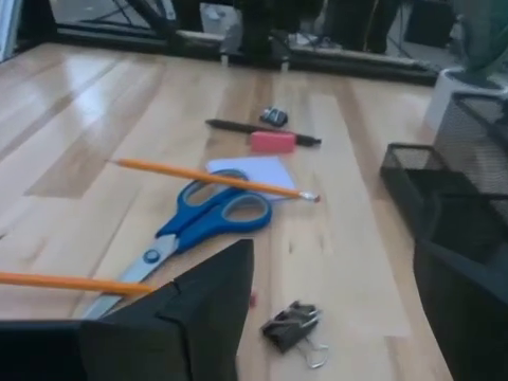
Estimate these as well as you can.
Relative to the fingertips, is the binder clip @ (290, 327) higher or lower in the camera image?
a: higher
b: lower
b

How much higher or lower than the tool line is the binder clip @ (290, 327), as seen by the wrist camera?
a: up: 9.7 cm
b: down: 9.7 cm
b

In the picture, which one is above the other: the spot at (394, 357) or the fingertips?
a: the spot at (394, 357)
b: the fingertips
b

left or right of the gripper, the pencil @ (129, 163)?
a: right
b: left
b

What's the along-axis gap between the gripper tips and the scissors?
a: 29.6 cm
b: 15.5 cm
b

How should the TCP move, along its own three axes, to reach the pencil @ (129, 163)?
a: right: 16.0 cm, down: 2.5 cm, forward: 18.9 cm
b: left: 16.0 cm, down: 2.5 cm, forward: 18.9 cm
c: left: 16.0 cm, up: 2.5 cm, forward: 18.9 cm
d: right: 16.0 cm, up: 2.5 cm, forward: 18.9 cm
b

